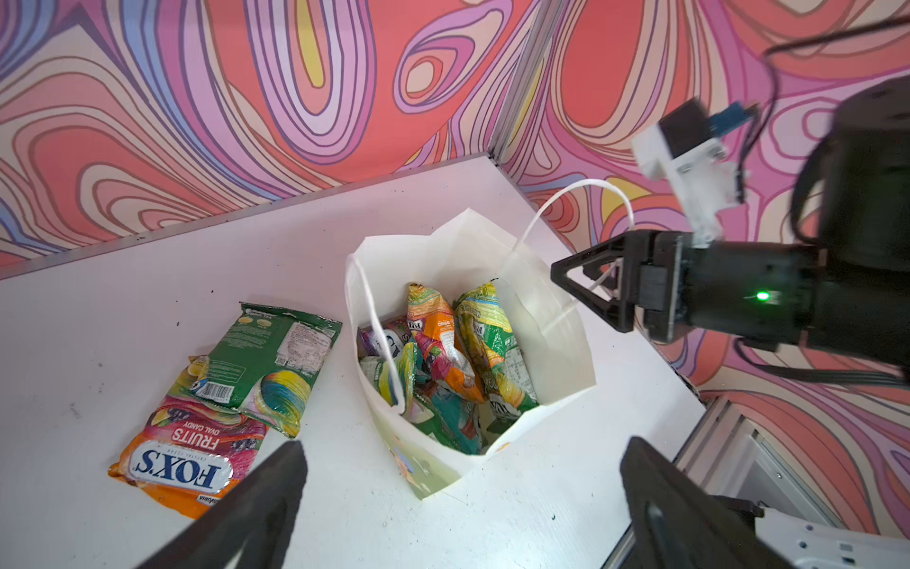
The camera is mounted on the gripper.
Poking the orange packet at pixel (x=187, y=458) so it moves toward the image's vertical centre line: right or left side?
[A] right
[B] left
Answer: [B] left
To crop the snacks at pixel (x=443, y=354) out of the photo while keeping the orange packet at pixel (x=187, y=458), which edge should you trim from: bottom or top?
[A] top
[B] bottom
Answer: [A] top
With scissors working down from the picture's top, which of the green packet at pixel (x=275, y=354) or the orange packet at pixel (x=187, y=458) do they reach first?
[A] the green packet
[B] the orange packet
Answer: [A] the green packet
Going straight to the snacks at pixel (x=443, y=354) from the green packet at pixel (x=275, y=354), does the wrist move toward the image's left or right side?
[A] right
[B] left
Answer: [A] right
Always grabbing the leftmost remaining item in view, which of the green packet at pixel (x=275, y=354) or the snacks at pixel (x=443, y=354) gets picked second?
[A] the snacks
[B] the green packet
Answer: [A] the snacks
